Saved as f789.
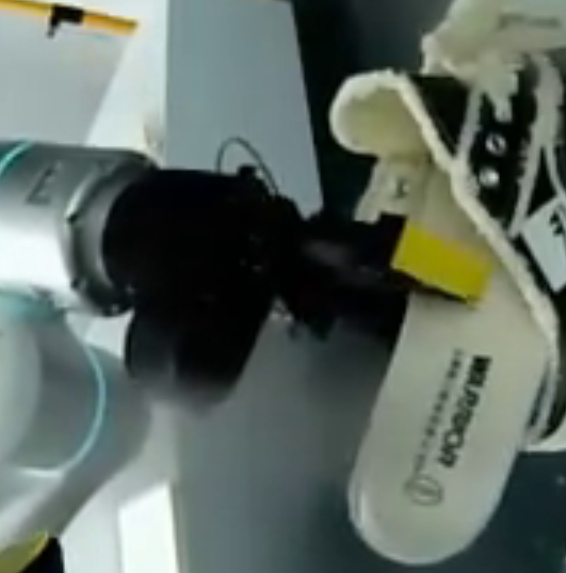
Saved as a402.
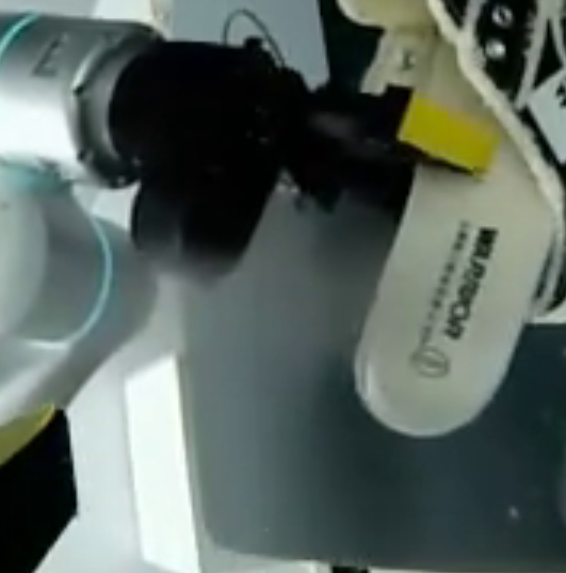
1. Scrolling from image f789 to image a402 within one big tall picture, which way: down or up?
Down
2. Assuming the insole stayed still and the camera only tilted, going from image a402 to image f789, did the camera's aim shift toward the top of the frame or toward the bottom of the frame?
Toward the top of the frame
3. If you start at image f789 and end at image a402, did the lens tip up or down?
Down
